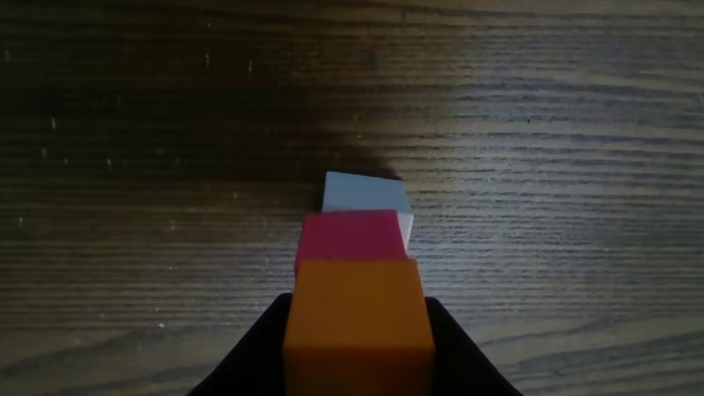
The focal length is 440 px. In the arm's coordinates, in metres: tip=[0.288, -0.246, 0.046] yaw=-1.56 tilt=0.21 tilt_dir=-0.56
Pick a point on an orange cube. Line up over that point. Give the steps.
Orange cube: pixel (356, 322)
Spot straight below the gripper: (354, 324)
Error right in the picture ≈ 0.000 m
Error up in the picture ≈ 0.012 m
Picture right, in the arm's axes = (cos(yaw), sin(yaw)) = (cos(-1.56), sin(-1.56)) = (0.011, -1.000)
Picture up, in the arm's axes = (-sin(yaw), cos(yaw)) = (1.000, 0.011)
Move = error right × picture right + error up × picture up = 0.000 × (0.011, -1.000) + 0.012 × (1.000, 0.011) = (0.012, 0.000) m
Goal = tip + move = (0.288, -0.246) + (0.012, 0.000) = (0.300, -0.246) m
Distance to move = √(0.012² + 0.000²) = 0.012 m
Already lined up (within 0.02 m)? 0.012 < 0.02, so yes
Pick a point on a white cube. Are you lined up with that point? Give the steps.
White cube: pixel (368, 193)
Spot straight below the gripper: (354, 324)
Error right in the picture ≈ 0.007 m
Error up in the picture ≈ 0.014 m
Picture right, in the arm's axes = (cos(yaw), sin(yaw)) = (cos(-1.56), sin(-1.56)) = (0.011, -1.000)
Picture up, in the arm's axes = (-sin(yaw), cos(yaw)) = (1.000, 0.011)
Move = error right × picture right + error up × picture up = 0.007 × (0.011, -1.000) + 0.014 × (1.000, 0.011) = (0.014, -0.007) m
Goal = tip + move = (0.288, -0.246) + (0.014, -0.007) = (0.302, -0.253) m
Distance to move = √(0.014² + (-0.007)²) = 0.016 m
Lined up (within 0.02 m)? 0.016 < 0.02, so yes
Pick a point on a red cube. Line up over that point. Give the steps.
Red cube: pixel (352, 239)
Spot straight below the gripper: (354, 324)
Error right in the picture ≈ 0.001 m
Error up in the picture ≈ 0.013 m
Picture right, in the arm's axes = (cos(yaw), sin(yaw)) = (cos(-1.56), sin(-1.56)) = (0.011, -1.000)
Picture up, in the arm's axes = (-sin(yaw), cos(yaw)) = (1.000, 0.011)
Move = error right × picture right + error up × picture up = 0.001 × (0.011, -1.000) + 0.013 × (1.000, 0.011) = (0.013, -0.001) m
Goal = tip + move = (0.288, -0.246) + (0.013, -0.001) = (0.301, -0.247) m
Distance to move = √(0.013² + (-0.001)²) = 0.013 m
Already lined up (within 0.02 m)? 0.013 < 0.02, so yes
